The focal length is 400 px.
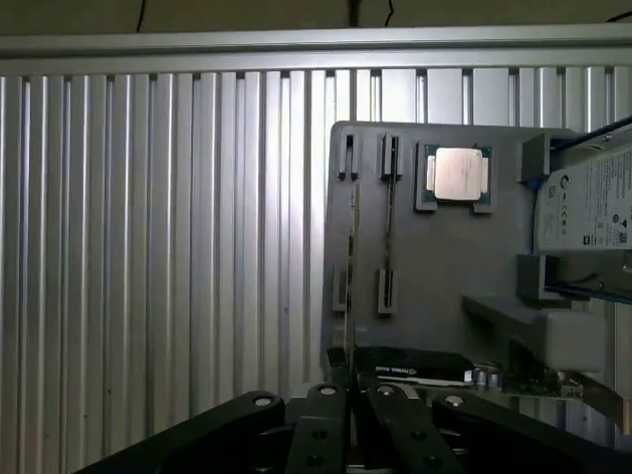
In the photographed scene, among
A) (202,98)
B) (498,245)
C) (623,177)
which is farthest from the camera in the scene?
(202,98)

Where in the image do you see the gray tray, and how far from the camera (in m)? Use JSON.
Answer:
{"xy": [437, 257], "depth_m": 0.331}

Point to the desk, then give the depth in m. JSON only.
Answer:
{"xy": [147, 248], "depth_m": 0.351}

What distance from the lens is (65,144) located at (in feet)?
1.181

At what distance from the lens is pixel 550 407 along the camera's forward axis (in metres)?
0.331

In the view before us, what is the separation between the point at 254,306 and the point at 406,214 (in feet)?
0.501

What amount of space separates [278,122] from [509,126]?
200 millimetres

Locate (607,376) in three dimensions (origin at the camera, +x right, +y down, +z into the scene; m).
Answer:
(0.247, 0.118, 0.329)

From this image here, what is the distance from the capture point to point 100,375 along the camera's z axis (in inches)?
13.70

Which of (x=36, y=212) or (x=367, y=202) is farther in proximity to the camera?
(x=36, y=212)

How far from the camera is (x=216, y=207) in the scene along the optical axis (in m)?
0.353

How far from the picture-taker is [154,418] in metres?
0.343

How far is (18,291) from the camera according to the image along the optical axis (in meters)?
0.355

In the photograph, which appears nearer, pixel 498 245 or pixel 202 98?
pixel 498 245

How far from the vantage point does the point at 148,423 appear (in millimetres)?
343

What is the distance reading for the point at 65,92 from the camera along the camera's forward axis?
1.197ft

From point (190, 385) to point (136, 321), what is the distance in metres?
0.074

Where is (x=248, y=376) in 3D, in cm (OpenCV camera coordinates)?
(-5.9, 12.1, 34.2)

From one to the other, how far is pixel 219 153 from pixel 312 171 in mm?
86
